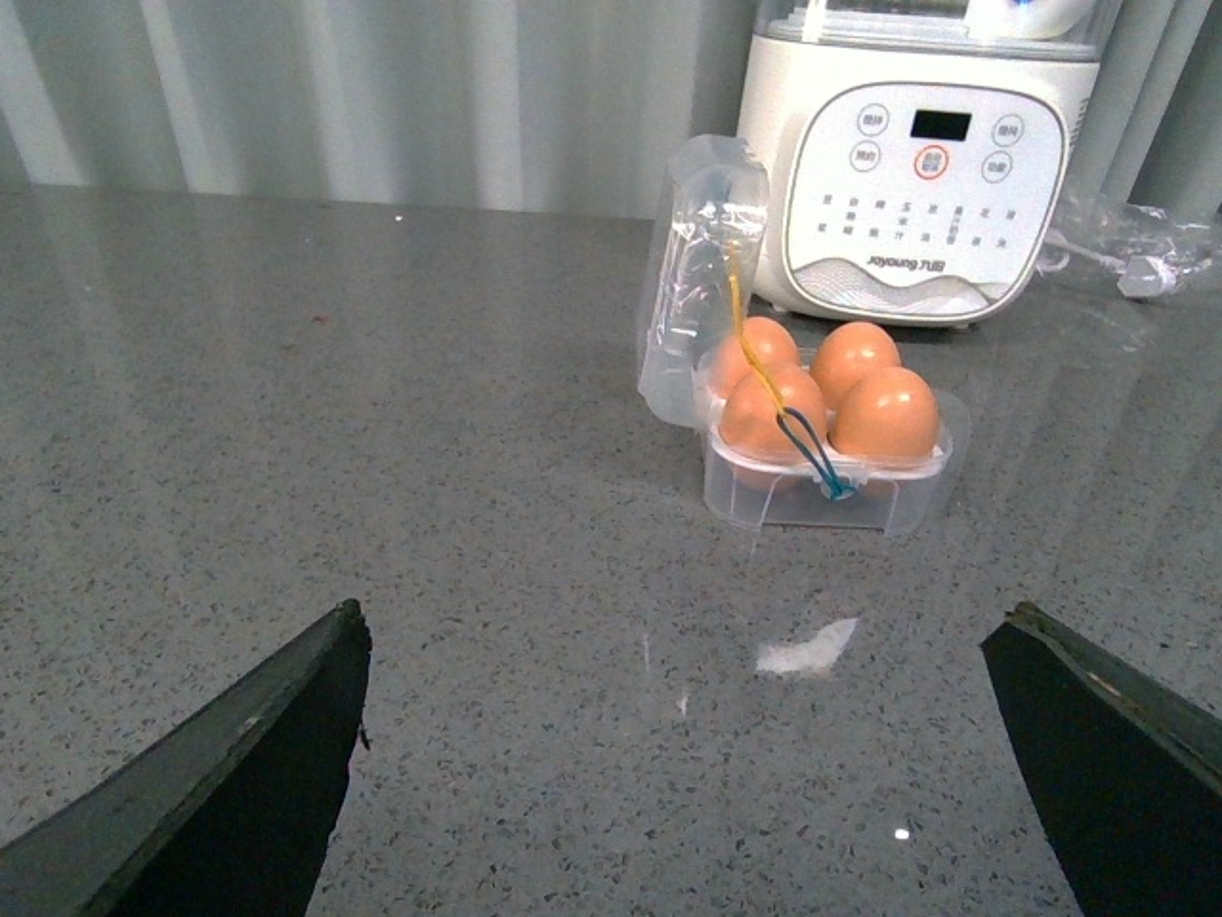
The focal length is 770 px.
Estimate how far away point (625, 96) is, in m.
0.689
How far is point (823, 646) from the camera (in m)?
0.264
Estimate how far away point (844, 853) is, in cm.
20.0
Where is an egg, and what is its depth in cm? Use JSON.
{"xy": [884, 425], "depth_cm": 30.0}
